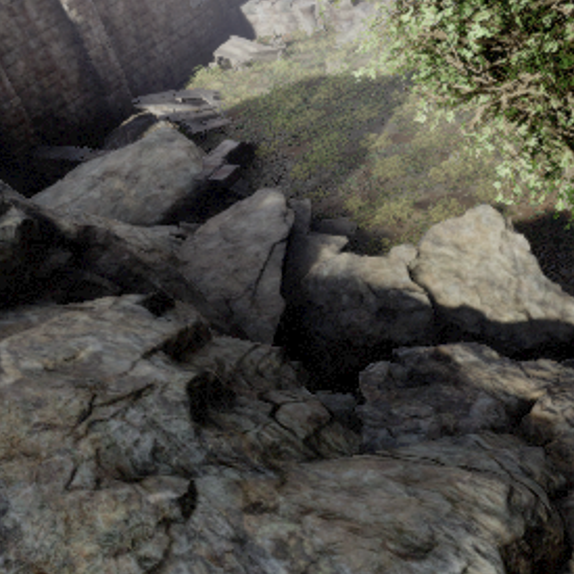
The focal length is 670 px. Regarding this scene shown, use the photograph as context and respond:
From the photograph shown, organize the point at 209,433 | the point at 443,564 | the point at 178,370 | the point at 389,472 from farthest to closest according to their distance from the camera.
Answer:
the point at 178,370 > the point at 209,433 > the point at 389,472 > the point at 443,564

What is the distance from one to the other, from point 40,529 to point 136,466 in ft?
2.84

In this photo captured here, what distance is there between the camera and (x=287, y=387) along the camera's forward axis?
7495 millimetres

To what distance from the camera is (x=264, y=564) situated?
4.36 meters

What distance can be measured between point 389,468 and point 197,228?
13.8 meters

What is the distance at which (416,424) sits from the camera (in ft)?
22.2

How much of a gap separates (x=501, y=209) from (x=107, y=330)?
11270mm

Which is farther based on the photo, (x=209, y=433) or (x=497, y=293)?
(x=497, y=293)

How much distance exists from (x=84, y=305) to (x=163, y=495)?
469 cm

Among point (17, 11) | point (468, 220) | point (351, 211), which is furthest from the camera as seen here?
point (17, 11)

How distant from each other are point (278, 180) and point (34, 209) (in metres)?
9.88

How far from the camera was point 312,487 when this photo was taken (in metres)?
5.13

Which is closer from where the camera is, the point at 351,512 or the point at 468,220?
the point at 351,512

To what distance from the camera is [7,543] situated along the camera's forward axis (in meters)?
4.86

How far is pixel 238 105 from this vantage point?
91.1 ft

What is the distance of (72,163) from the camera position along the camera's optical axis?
82.5 feet

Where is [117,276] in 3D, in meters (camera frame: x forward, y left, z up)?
(11.85, 2.96, 0.18)

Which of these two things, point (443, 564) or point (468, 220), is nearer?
point (443, 564)

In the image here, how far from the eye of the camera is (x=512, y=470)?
17.9ft

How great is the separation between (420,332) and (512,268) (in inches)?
75.9

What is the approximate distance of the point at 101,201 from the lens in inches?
822

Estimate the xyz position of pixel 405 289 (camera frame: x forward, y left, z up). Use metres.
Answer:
(11.91, -2.14, -0.04)

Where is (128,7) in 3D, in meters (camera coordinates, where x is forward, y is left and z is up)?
(29.78, 6.95, 12.30)
